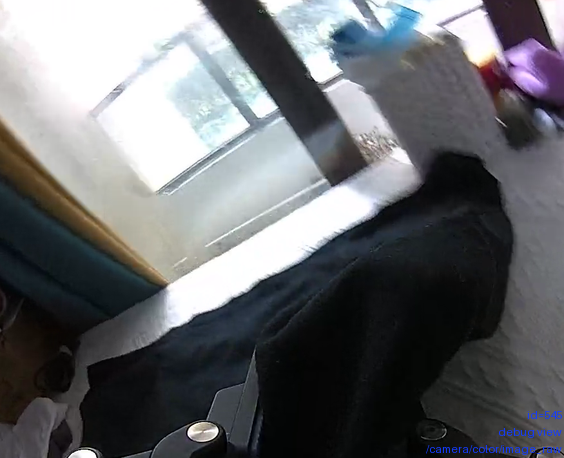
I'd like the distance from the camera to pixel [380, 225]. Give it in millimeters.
319 millimeters

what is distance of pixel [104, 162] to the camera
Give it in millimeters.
532 millimeters

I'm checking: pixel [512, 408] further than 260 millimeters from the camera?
no

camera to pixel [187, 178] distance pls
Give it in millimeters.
569 millimeters

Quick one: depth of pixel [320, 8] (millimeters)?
433 millimeters

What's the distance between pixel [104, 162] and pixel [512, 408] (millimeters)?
559 millimeters

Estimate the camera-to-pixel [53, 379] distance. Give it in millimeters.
519 millimeters

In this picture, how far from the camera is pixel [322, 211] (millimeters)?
455 millimeters

